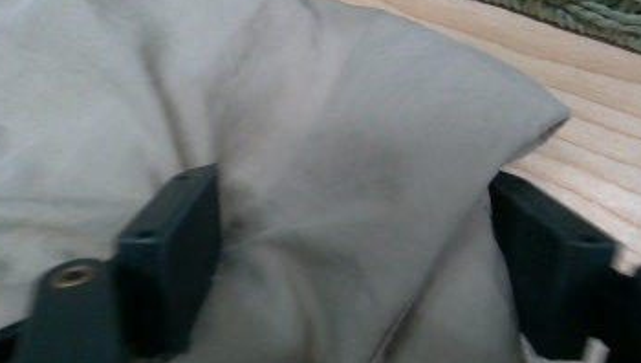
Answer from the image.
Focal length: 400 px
what depth is the cloth seen at (x=326, y=169) at
(1) 92 millimetres
(2) 59 millimetres
(3) 145 millimetres
(4) 229 millimetres
Answer: (1) 92 millimetres
Along the viewing direction, how far away is the spot at pixel (x=17, y=63)?
(1) 57 millimetres
(2) 102 millimetres
Answer: (2) 102 millimetres
I'd like the distance from the camera to the spot at pixel (x=140, y=44).
(1) 353 millimetres
(2) 191 millimetres
(3) 104 millimetres
Answer: (3) 104 millimetres
Measure how much further back the spot at pixel (x=478, y=65) is relative to the spot at pixel (x=630, y=338).
(1) 121 millimetres
(2) 77 millimetres
(3) 31 millimetres
(4) 49 millimetres
Answer: (3) 31 millimetres
Is the spot at pixel (x=380, y=261) less than 40 millimetres away from where the picture was taken?
(1) No
(2) Yes
Answer: (1) No
